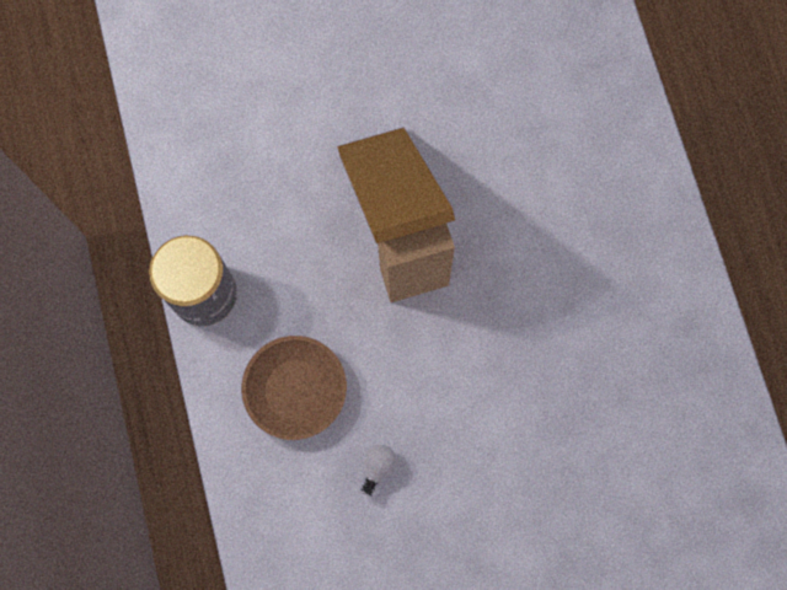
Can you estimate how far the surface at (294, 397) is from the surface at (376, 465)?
0.120m.
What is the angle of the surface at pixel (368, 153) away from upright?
42°.
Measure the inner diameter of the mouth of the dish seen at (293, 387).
0.102m.
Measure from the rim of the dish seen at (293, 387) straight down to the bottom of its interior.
0.023m.
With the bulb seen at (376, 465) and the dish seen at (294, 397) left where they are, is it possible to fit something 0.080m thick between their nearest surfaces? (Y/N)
N.
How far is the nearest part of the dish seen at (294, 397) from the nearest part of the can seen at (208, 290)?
0.056m.
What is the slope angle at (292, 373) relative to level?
0°.
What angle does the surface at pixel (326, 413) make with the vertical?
41°.
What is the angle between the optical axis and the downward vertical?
13°.
